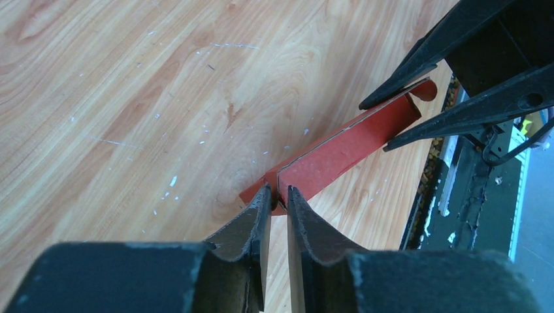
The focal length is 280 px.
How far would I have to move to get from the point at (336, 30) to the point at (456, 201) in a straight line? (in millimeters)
236
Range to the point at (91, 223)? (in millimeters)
191
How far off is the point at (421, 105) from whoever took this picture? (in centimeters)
33.2
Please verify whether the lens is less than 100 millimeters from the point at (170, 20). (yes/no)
no
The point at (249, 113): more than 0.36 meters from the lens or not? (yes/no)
no
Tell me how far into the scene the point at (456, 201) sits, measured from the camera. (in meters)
0.316
